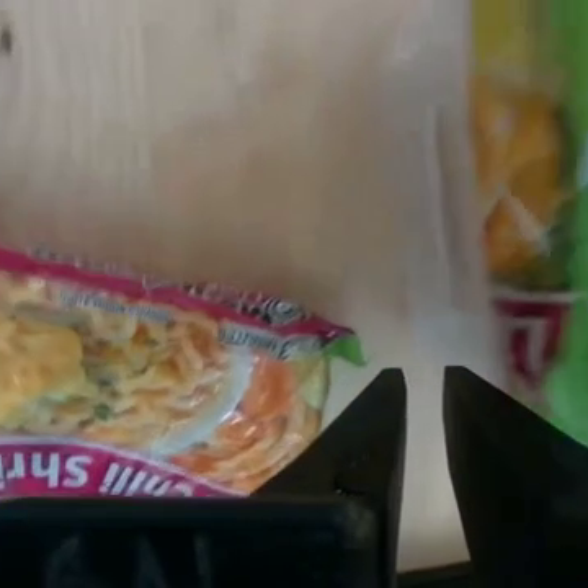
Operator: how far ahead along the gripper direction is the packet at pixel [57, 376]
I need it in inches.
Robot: 0.8 inches
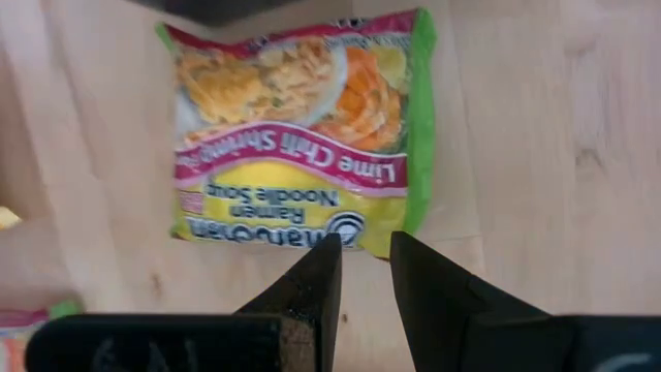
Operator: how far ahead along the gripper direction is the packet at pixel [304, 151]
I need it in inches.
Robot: 2.2 inches
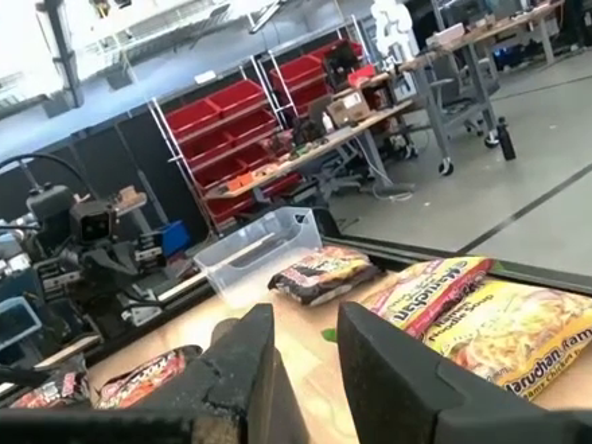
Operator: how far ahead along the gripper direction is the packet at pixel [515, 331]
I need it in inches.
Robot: 6.8 inches
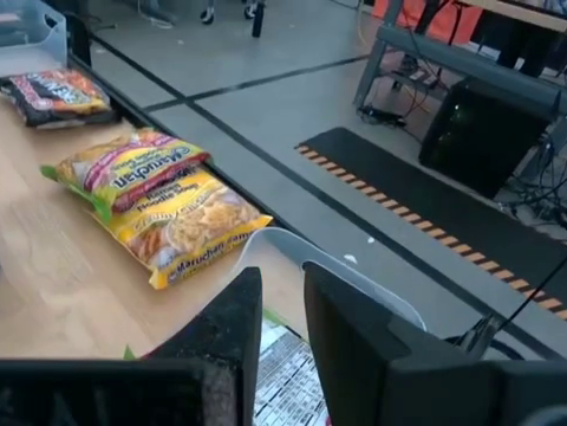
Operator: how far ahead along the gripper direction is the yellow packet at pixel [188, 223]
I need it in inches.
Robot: 9.0 inches
